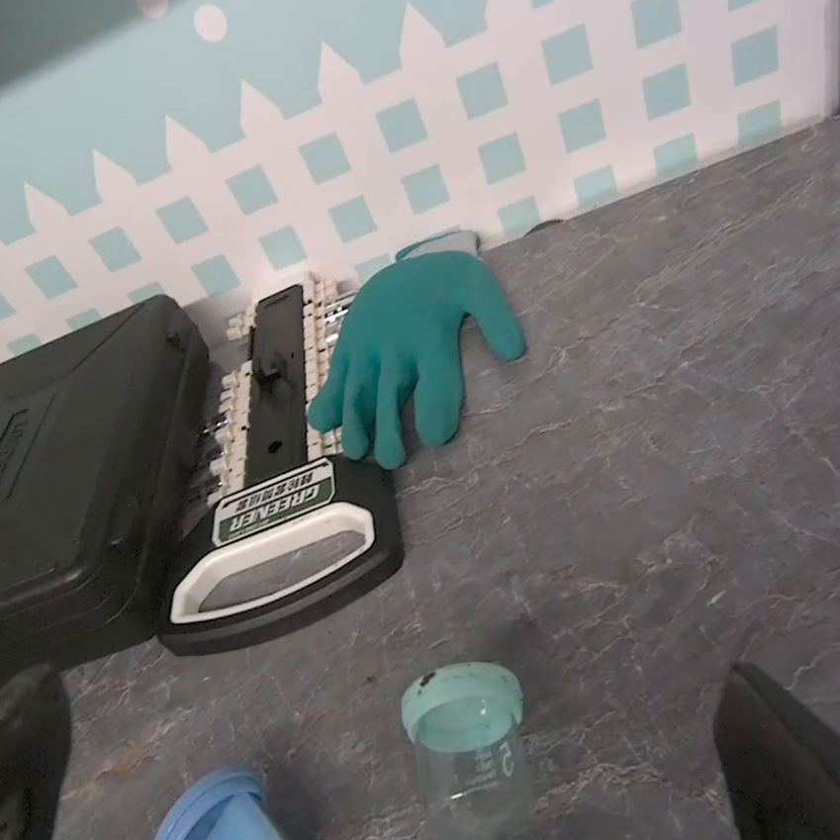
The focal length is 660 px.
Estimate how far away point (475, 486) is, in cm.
33.7
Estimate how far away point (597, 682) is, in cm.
25.0
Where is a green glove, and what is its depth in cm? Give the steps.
Location: (395, 352)
Edge pixels: (343, 438), (488, 267)
Span in the image = sqrt((488 - 343)^2 + (438 - 267)^2) = 224 px
True span ≈ 14.2 cm
Depth = focal length * true span / span in the image = 660 * 14.2 / 224 = 41.8 cm
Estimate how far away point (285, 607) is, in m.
0.312
